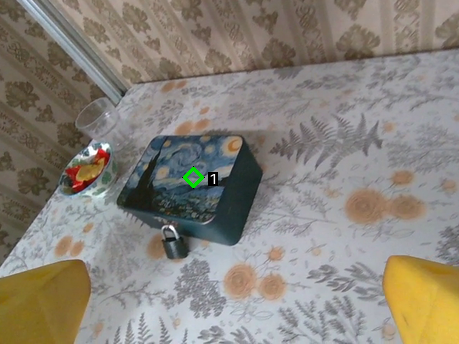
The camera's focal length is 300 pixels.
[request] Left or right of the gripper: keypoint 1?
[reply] Left for keypoint 1.
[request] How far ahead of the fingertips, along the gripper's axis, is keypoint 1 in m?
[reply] I'd say 0.275 metres.
